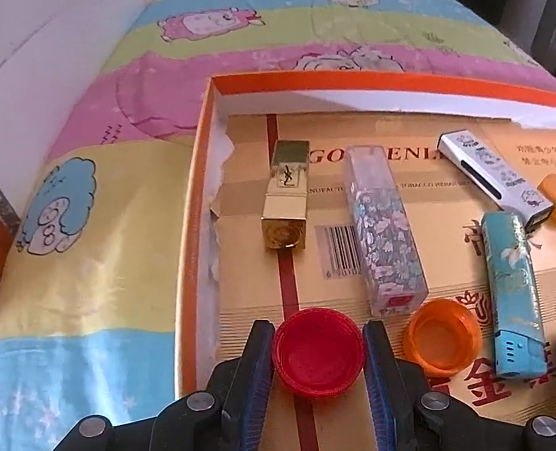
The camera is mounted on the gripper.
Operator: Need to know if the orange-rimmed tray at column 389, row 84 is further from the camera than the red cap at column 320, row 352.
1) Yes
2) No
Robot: 1
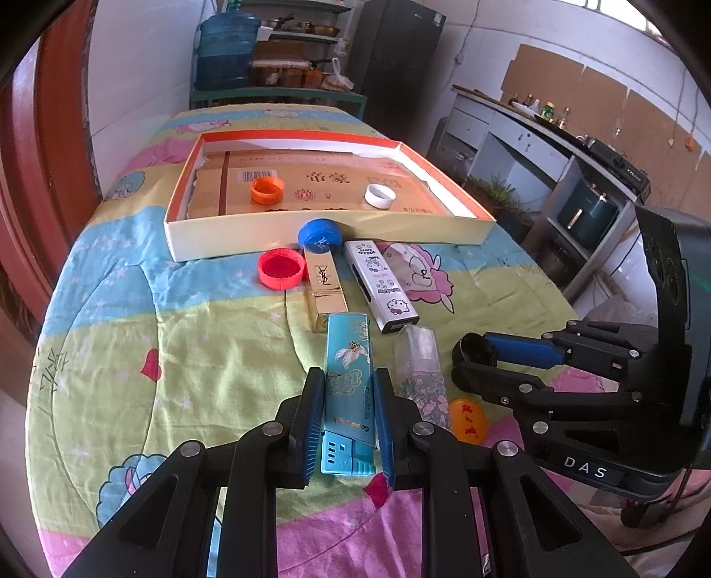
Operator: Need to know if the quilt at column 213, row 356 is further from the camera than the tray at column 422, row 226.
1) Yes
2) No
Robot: 2
